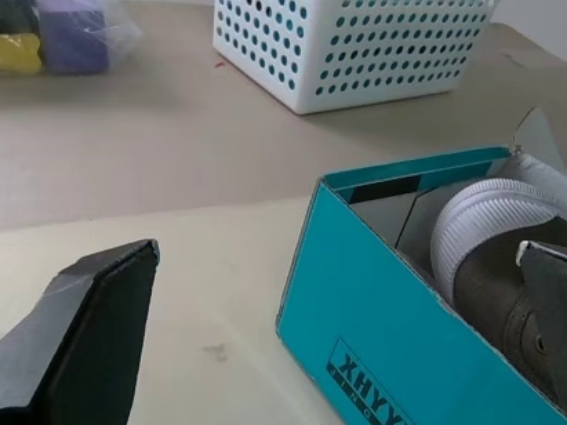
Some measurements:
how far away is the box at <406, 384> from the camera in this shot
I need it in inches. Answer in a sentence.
The z-distance from the camera to the box at <406, 384> is 7.2 inches.
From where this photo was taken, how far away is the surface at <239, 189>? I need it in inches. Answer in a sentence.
The scene depth at the surface at <239, 189> is 13.2 inches.
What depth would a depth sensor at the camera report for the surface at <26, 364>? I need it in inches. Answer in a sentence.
The surface at <26, 364> has a depth from the camera of 2.5 inches.
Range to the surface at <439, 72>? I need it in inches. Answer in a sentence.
The camera sees the surface at <439, 72> at a depth of 19.6 inches.
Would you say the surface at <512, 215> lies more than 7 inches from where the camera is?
Yes.
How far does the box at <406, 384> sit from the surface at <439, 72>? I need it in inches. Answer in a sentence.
The surface at <439, 72> and the box at <406, 384> sit about 15.0 inches from each other.
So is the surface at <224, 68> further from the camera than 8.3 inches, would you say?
Yes.
